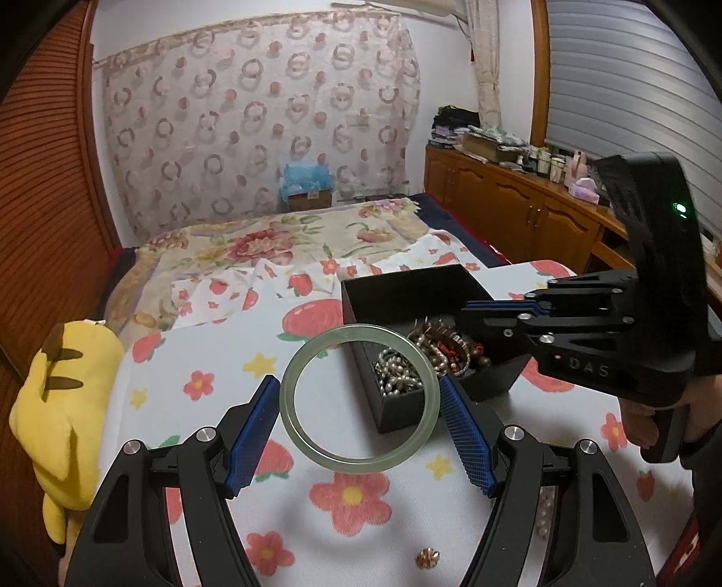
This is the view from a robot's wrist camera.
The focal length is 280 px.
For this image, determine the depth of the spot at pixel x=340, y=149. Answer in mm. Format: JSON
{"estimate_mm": 1788}
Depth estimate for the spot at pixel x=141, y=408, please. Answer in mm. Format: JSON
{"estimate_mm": 198}
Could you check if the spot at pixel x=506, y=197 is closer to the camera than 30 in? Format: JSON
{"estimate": false}
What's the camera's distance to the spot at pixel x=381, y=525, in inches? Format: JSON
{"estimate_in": 5.6}
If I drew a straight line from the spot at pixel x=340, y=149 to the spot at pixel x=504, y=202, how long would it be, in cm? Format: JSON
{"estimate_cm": 119.0}
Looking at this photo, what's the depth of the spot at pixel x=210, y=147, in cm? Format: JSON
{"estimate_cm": 144.3}
